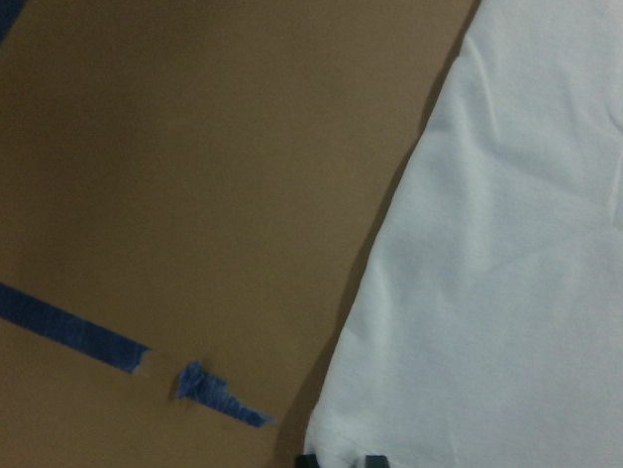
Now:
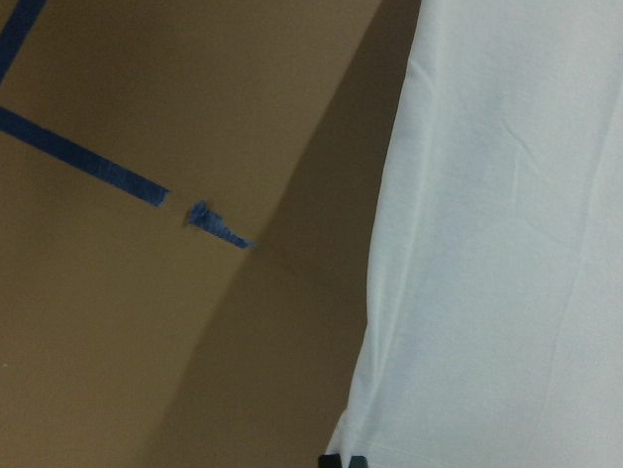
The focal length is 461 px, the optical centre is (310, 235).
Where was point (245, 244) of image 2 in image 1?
[260, 420]
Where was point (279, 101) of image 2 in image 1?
[305, 211]
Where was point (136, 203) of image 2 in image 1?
[100, 370]
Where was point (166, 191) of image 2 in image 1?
[144, 350]
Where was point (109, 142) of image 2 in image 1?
[61, 283]
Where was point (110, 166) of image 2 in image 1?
[62, 317]
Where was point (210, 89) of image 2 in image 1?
[207, 200]
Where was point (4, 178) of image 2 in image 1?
out of view
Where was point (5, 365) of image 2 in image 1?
out of view
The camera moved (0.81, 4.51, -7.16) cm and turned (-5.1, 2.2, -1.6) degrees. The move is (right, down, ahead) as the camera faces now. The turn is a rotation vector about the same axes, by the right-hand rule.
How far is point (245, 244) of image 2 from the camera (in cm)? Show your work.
Match in image 1: (260, 420)
Lens distortion: small
With the camera's turn undone = (260, 420) rotated by (5.1, -2.2, 1.6) degrees = (239, 373)
Parallax in y = 373 - 244 = 129 px
Pixels from centre = 373 - 235 = 138 px
Depth = (focal length * move down - pixels from centre * move ahead) / parallax = (461 * 4.51 - 138 * (-7.16)) / 129 = (2079.11 - (-988.08)) / 129 = 3067.19 / 129 = 23.8 cm
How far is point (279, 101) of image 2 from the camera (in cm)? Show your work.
Match in image 1: (305, 211)
Lens distortion: small
With the camera's turn undone = (305, 211) rotated by (5.1, -2.2, 1.6) degrees = (288, 169)
Parallax in y = 169 - 101 = 68 px
Pixels from centre = 169 - 235 = -66 px
Depth = (focal length * move down - pixels from centre * move ahead) / parallax = (461 * 4.51 - (-66) * (-7.16)) / 68 = (2079.11 - 472.56) / 68 = 1606.55 / 68 = 23.6 cm
